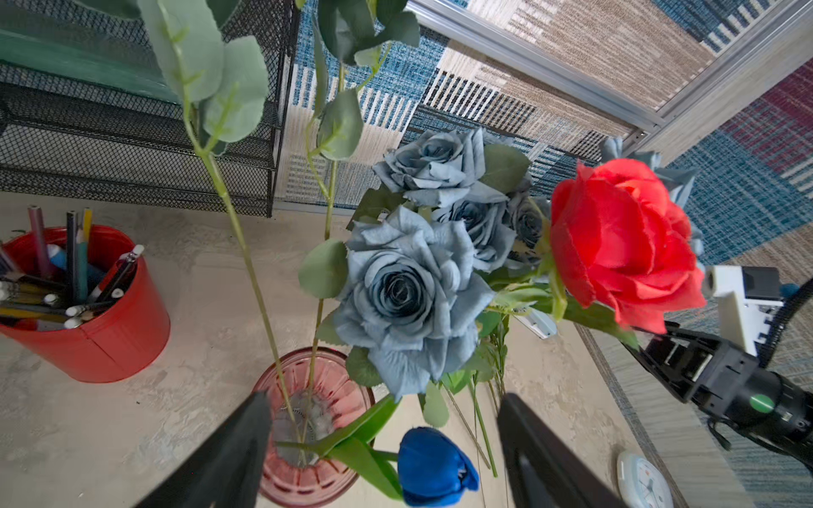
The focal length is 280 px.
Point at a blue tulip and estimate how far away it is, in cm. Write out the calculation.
Location: (436, 470)
Opposite edges: (398, 466), (473, 466)
Apparent size = 473 - 398 = 75 px
Physical size: about 4.1 cm
Depth = focal length * physical size / apparent size = 280 * 4.1 / 75 = 15.3 cm
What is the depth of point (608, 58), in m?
0.513
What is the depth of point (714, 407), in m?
0.262
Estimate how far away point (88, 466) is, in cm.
29.3
